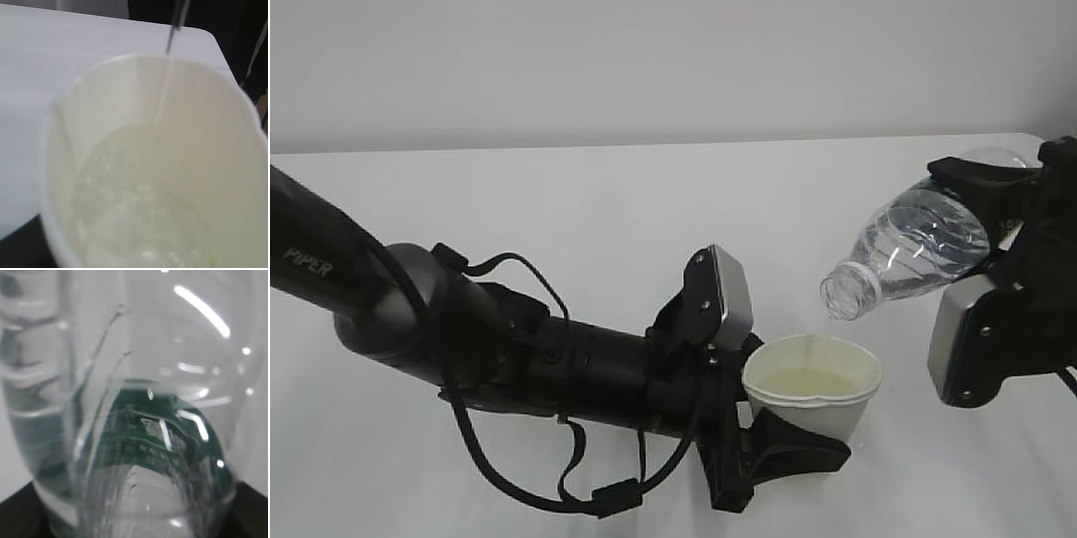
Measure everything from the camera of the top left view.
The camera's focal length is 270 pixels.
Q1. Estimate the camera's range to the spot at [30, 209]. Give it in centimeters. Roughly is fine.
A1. 18 cm

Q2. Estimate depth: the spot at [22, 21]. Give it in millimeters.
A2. 383 mm

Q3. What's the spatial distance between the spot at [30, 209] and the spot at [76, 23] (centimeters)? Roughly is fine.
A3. 31 cm

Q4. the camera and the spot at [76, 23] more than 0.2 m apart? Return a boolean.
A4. true

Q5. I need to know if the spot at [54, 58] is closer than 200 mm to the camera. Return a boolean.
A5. false

